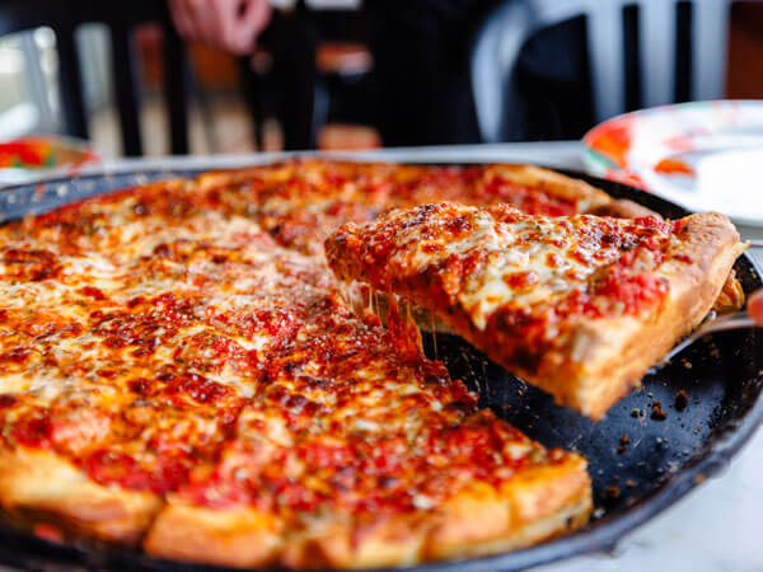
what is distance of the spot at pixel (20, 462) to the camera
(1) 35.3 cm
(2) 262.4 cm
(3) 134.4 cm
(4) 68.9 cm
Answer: (1) 35.3 cm
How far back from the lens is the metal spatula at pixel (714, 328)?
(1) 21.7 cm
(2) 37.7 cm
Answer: (2) 37.7 cm
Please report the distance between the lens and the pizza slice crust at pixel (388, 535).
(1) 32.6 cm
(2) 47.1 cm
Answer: (1) 32.6 cm
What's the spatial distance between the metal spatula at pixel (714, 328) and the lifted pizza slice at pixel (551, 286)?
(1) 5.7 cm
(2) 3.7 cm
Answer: (1) 5.7 cm
